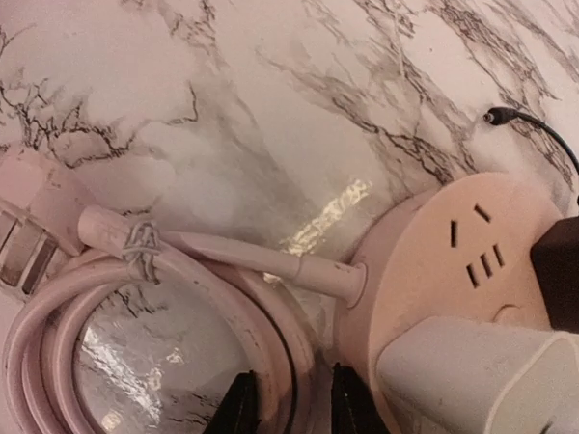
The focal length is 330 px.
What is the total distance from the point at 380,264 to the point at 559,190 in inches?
5.14

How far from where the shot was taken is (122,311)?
0.097m

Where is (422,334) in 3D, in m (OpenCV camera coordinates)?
(0.033, 0.029, 0.075)

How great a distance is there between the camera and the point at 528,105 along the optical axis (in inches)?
5.51

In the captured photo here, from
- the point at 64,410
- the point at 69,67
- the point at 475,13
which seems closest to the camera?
the point at 64,410

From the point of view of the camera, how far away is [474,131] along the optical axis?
0.129 meters

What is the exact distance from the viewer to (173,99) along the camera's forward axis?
110mm

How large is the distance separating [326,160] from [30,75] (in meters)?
0.128

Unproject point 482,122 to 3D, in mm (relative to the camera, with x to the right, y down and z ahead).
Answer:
(88, -43, 131)

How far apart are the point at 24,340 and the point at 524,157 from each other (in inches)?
8.62

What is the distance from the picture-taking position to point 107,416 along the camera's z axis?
0.089m

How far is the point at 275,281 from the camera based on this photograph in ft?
0.330

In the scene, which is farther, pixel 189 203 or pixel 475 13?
pixel 475 13

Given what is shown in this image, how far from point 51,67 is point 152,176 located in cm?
7.1

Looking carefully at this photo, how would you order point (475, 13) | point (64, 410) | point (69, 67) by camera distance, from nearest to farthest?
1. point (64, 410)
2. point (69, 67)
3. point (475, 13)

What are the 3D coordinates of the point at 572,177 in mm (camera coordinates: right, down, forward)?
(159, -22, 139)

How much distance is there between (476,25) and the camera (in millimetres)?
143

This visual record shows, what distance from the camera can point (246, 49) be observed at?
11.7 cm

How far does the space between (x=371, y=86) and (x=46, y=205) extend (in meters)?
0.126

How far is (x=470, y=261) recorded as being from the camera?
9.0 centimetres

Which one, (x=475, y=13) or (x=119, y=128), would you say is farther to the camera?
(x=475, y=13)

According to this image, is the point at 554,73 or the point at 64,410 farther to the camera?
the point at 554,73

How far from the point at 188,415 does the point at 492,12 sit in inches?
9.91
